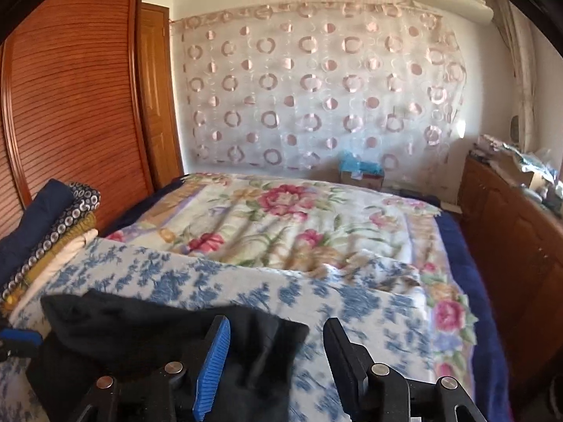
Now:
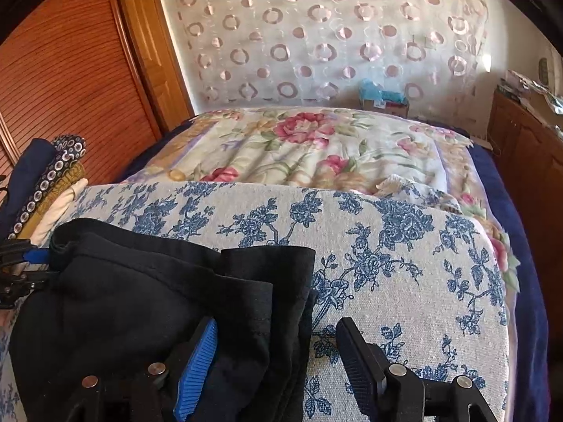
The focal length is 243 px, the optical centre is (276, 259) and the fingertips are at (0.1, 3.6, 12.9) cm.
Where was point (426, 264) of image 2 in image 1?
[371, 332]
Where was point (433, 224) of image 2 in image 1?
[379, 303]
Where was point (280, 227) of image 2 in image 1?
[272, 305]
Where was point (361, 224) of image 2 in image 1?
[327, 305]
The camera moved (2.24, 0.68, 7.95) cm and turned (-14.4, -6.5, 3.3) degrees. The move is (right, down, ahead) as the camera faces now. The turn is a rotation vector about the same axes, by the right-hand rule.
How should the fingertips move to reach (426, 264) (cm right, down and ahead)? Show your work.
In image 1: (371, 332)
Lens distortion: too large to triangulate
Depth ≈ 13.7 cm
Right of the camera ≈ 9.8 cm
Down from the camera ≈ 0.3 cm
From the fingertips = (right, down, depth) - fingertips = (9.8, 0.3, 13.7) - (0.1, 3.6, 12.9) = (9.7, -3.3, 0.8) cm
Between the fingers? no
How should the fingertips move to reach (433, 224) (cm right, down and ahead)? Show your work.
In image 1: (379, 303)
Lens distortion: too large to triangulate
Depth ≈ 15.5 cm
Right of the camera ≈ 12.0 cm
Down from the camera ≈ -2.7 cm
From the fingertips = (right, down, depth) - fingertips = (12.0, -2.7, 15.5) - (0.1, 3.6, 12.9) = (11.9, -6.3, 2.6) cm
Between the fingers? no
